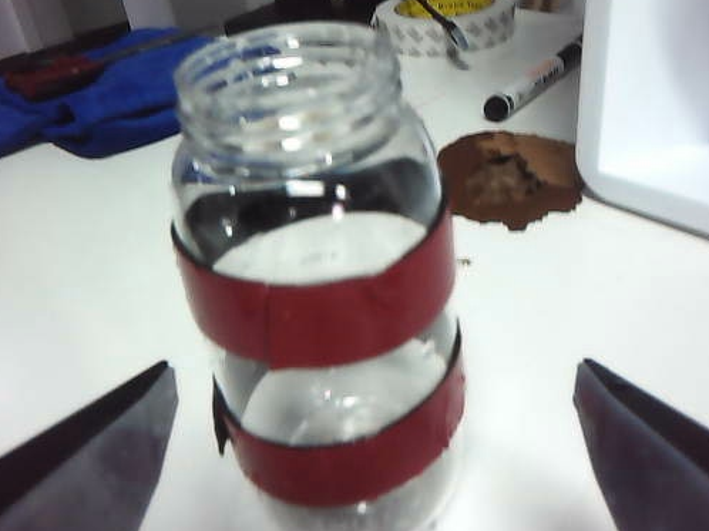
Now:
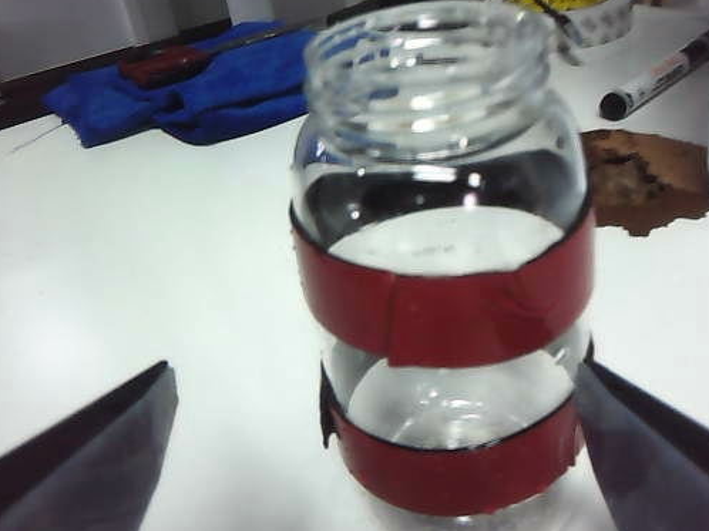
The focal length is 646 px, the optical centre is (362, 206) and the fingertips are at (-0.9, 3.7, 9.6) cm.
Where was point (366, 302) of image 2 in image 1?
[245, 313]
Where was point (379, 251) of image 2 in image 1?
[255, 264]
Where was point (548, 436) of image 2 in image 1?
[426, 419]
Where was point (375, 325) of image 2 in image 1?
[255, 334]
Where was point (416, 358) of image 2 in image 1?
[294, 361]
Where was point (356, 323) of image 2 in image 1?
[238, 334]
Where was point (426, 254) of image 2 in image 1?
[298, 263]
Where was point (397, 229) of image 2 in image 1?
[272, 242]
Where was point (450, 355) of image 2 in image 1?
[324, 355]
